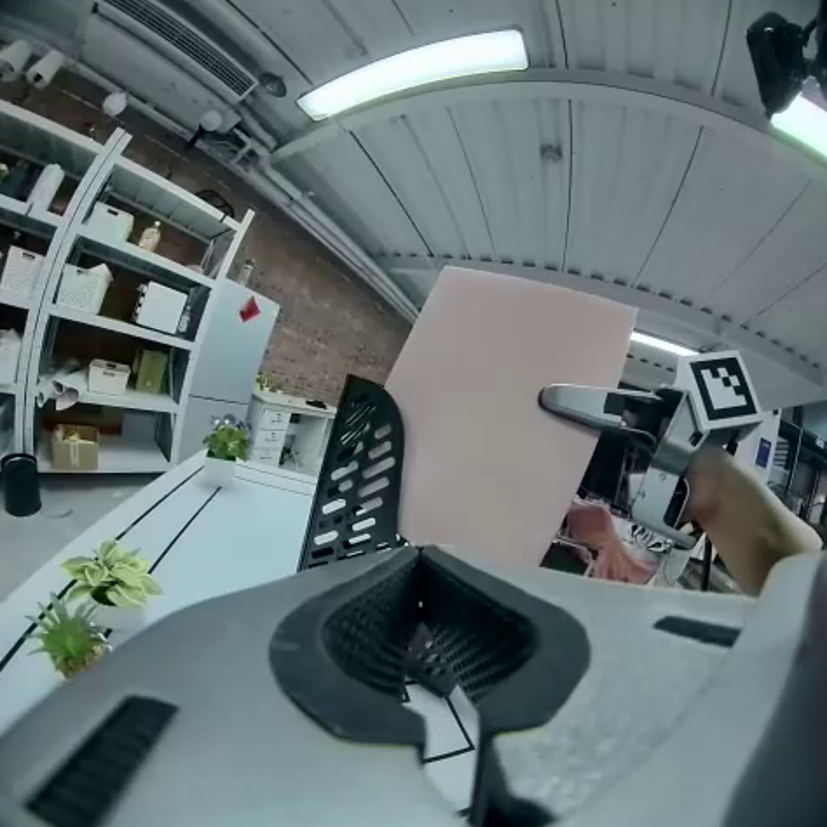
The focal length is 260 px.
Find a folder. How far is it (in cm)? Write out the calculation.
Pixel: (508, 421)
Edge pixels: (387, 389), (596, 441)
Size in pixels = √((596 − 387)² + (441 − 389)²) = 215 px
Real size ≈ 23.3 cm
Depth = focal length × real size ÷ size in pixels = 260 × 23.3 ÷ 215 = 28.2 cm
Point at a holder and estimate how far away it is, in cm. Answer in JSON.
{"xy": [349, 471], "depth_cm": 30.9}
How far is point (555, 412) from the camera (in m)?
0.24
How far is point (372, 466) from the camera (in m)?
0.29
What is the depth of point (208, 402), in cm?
167.3
